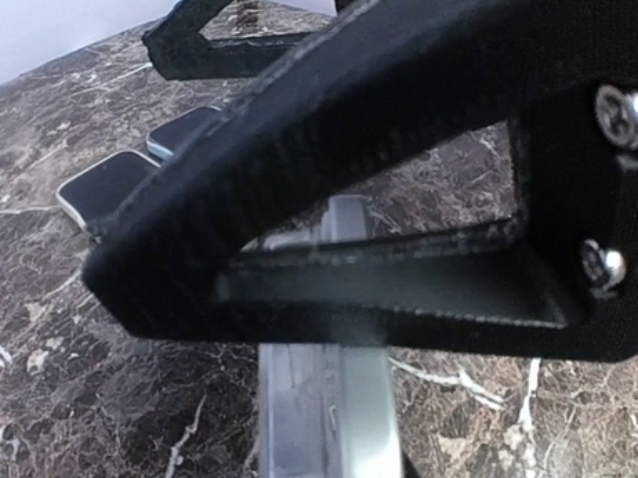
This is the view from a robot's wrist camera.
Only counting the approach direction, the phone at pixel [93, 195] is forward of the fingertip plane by 22.4 centimetres.
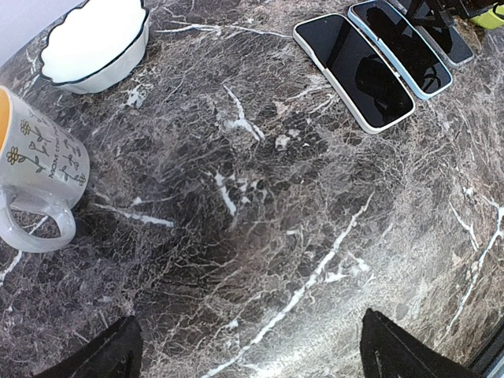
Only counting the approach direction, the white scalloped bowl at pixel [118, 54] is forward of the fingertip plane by 19.0 centimetres.
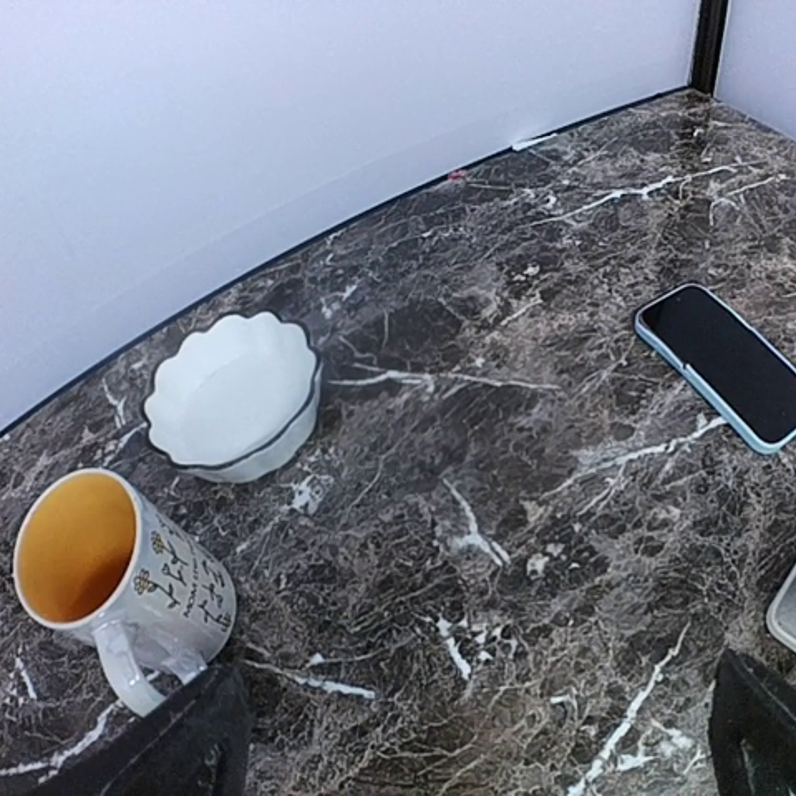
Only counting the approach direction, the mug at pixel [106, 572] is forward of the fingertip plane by 15.0 centimetres.
